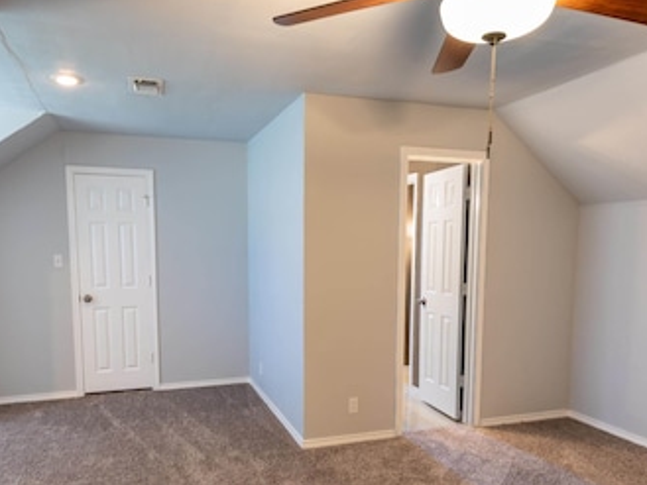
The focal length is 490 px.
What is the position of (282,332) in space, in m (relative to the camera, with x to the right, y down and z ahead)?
(-0.33, 0.72, 3.70)

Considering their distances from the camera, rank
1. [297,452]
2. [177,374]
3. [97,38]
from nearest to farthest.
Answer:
[97,38], [297,452], [177,374]

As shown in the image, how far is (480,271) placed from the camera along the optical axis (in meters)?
3.72

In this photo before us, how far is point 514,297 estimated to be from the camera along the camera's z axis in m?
3.82

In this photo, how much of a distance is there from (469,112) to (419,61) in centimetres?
108

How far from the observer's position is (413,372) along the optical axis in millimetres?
4571

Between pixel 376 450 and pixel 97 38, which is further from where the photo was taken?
pixel 376 450

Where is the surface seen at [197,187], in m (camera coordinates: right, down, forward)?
(-1.23, -0.50, 4.69)

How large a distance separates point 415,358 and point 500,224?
4.95ft

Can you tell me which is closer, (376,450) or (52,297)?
(376,450)

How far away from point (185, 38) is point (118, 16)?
0.32 metres

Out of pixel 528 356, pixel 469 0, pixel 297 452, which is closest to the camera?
pixel 469 0

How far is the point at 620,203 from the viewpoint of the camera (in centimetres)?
372

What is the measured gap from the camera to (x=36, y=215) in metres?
4.17

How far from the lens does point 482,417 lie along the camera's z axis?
3730 millimetres

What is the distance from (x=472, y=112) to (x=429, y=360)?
2.06 metres

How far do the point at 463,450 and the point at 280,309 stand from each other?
1.66 meters

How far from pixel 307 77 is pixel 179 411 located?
2785 millimetres

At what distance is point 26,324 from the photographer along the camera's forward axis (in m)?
4.11

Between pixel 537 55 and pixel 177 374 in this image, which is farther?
pixel 177 374

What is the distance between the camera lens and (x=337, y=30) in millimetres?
2336

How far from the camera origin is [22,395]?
407 cm

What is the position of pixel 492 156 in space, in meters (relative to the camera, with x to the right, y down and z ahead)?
(1.23, -0.61, 3.77)
